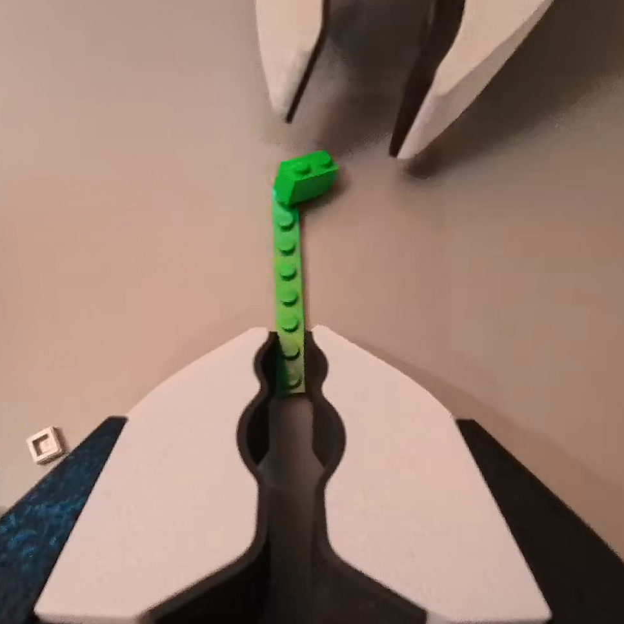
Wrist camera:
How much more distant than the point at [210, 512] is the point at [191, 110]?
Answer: 4.2 inches
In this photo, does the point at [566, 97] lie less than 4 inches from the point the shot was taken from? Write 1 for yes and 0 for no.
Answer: 0
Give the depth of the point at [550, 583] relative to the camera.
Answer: 2.6 inches
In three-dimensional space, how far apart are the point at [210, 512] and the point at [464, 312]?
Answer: 3.9 inches
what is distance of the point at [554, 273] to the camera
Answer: 6.0 inches
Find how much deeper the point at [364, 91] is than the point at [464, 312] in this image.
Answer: 1.2 inches
